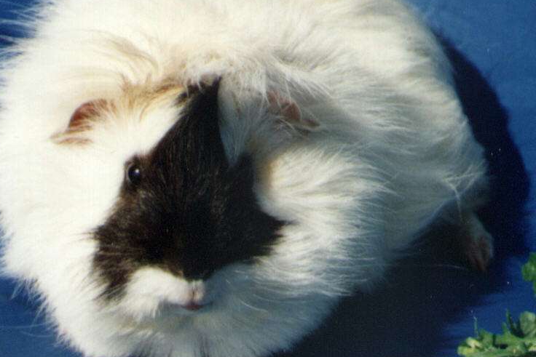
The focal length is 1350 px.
depth reading for the long-haired guinea pig at (219, 137) (centimeters):
46.0
distance from the long-haired guinea pig at (219, 137) to pixel (213, 116) (centimeters):
0.7
pixel (422, 335) depth (centimeters):
54.4
distance from camera to pixel (98, 96) (centimeters):
47.7
pixel (213, 116) depth (from camera) (centimeters):
46.1
